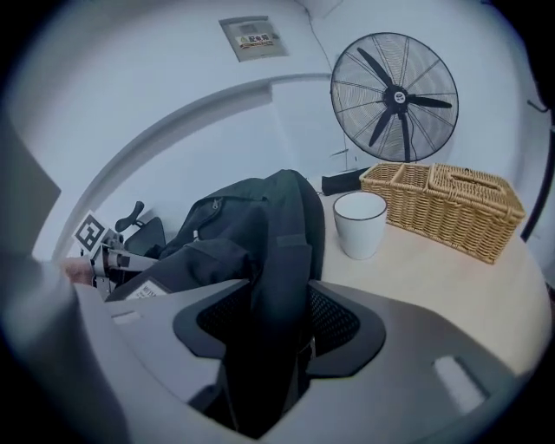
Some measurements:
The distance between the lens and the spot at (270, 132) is 40 inches.
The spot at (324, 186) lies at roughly 17 inches from the camera.
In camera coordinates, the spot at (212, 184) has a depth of 39 inches.
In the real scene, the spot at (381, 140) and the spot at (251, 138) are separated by 37 inches, point to point.
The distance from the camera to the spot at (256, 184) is 14 inches.
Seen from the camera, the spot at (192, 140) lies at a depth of 32 inches.
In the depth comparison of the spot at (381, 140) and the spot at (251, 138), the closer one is the spot at (381, 140).
